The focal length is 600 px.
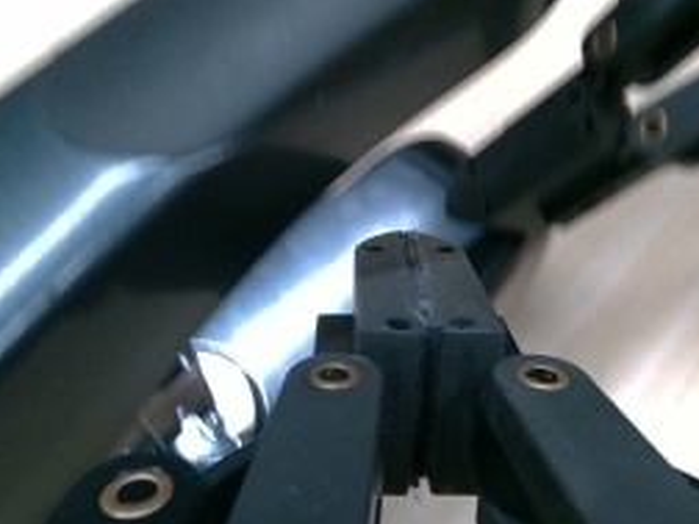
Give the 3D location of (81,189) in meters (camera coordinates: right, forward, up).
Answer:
(-0.029, 0.066, 0.008)

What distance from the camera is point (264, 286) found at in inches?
5.64

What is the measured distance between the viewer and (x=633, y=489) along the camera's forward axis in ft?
0.178

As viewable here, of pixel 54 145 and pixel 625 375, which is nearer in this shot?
pixel 54 145

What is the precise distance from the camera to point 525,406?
0.222ft

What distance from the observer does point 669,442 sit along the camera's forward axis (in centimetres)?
13.7

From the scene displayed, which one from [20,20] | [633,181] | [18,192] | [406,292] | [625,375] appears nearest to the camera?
[18,192]

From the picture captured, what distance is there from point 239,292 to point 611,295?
0.322 feet

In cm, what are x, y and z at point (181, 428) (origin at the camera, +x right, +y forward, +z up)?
(-3.2, 11.5, -3.2)

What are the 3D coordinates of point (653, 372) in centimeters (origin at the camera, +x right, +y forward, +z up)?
(7.6, 14.7, -2.8)

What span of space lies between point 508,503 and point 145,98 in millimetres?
64

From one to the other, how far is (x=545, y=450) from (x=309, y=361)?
3.1 cm

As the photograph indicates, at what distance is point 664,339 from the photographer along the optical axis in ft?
0.501

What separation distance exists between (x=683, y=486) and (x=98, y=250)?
0.064 m

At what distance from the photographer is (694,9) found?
108 millimetres

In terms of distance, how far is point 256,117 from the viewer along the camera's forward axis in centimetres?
7.2

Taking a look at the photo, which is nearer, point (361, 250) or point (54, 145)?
point (54, 145)

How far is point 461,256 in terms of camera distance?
0.103m

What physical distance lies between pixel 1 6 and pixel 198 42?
21.8cm

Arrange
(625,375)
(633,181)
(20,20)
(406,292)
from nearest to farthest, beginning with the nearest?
(406,292)
(633,181)
(625,375)
(20,20)

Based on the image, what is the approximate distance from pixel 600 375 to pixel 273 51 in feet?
0.382

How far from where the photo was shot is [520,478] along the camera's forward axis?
6.5 cm

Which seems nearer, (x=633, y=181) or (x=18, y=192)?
(x=18, y=192)
